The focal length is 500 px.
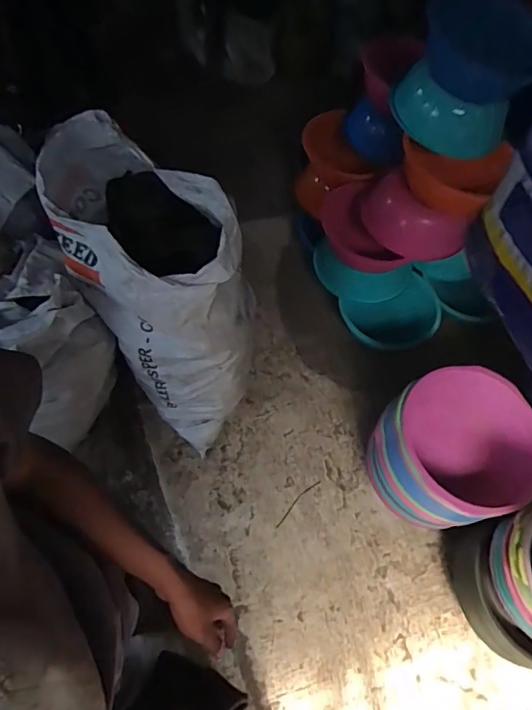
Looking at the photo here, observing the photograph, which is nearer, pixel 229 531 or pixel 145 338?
pixel 145 338

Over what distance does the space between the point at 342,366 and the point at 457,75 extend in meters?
0.921

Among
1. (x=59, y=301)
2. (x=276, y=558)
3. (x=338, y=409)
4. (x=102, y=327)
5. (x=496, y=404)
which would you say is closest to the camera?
(x=59, y=301)

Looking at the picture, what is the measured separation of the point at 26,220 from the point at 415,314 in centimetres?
120.8

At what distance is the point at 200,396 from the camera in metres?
1.381

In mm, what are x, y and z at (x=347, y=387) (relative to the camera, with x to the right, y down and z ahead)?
(282, 112, 1708)

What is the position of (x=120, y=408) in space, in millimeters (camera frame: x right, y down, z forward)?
(-449, 164, 1538)

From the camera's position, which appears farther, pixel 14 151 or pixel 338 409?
pixel 338 409

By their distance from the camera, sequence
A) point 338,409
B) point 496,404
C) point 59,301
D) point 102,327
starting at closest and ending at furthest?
1. point 59,301
2. point 102,327
3. point 496,404
4. point 338,409

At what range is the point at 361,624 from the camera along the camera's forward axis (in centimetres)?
138.9

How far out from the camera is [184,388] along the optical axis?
1.322 metres

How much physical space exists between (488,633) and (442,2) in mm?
1666

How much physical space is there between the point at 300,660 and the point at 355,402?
0.782 metres

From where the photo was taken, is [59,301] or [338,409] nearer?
[59,301]

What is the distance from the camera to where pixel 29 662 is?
32.7 cm

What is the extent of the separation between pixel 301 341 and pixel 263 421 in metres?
0.326

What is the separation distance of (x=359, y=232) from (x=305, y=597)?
1.110 metres

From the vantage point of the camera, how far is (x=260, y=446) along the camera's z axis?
158.8cm

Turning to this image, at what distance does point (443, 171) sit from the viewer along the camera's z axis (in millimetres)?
1485

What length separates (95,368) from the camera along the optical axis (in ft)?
3.857

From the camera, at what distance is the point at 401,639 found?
1382 millimetres

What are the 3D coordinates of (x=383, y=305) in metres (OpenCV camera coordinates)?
(0.402, -0.170, 1.700)

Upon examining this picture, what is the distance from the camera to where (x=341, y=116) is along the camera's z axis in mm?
1658
